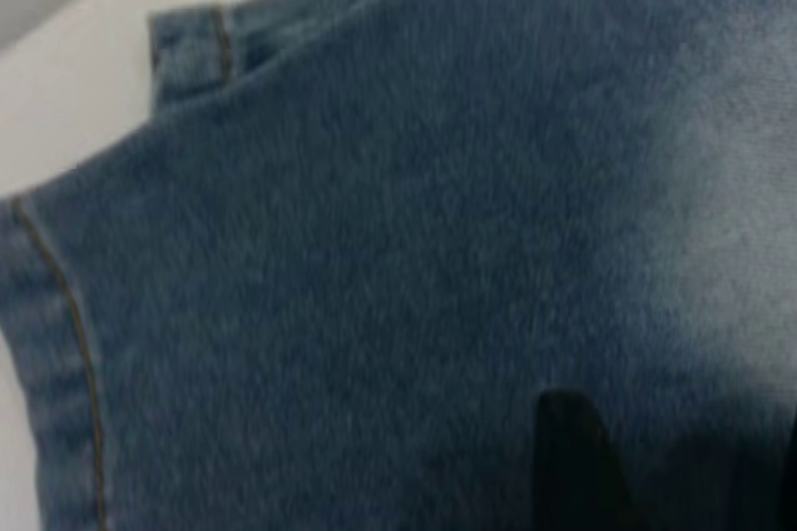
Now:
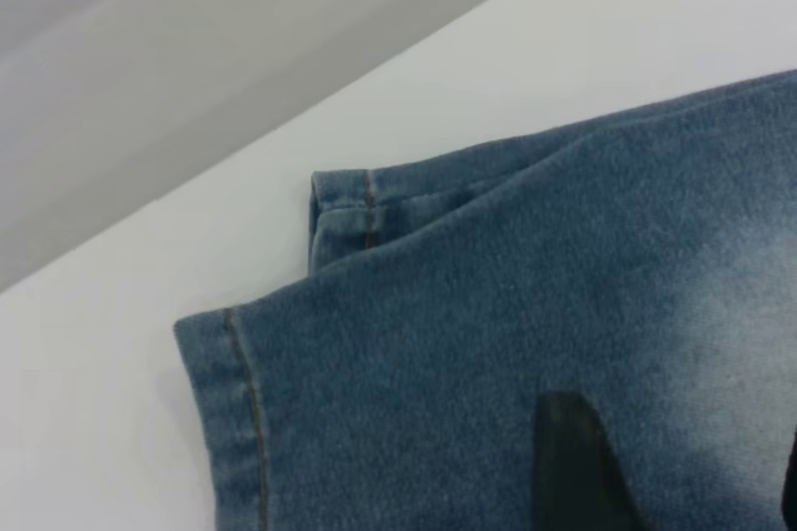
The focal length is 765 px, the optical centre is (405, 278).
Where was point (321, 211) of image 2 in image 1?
[159, 60]
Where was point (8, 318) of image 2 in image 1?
out of view
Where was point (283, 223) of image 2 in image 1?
[116, 84]
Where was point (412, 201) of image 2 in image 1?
[281, 32]
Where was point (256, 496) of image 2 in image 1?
[88, 443]
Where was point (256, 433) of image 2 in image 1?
[83, 360]
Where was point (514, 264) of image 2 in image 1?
[420, 97]
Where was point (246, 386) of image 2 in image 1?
[64, 298]
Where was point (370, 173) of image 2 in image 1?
[225, 6]
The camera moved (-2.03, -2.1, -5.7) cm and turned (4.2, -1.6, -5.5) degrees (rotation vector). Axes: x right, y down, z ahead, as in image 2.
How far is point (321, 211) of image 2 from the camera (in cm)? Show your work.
Same point in image 1: (159, 60)
Lens distortion: small
Without the rotation = (159, 60) rotated by (-4.2, 1.6, 5.5) degrees = (205, 100)
Shift in x = 205 − 321 = -116 px
Pixels from centre = 205 − 405 = -200 px
Depth = (focal length × move right − pixels from centre × move ahead) ÷ shift = (765 × (-2.03) − (-200) × (-5.7)) ÷ (-116) = (-1552.95 − 1140) ÷ (-116) = -2692.95 ÷ (-116) = 23.2 cm
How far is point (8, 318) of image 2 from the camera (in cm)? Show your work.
Same point in image 1: out of view, so can't triangulate
Depth ≈ 24.3 cm
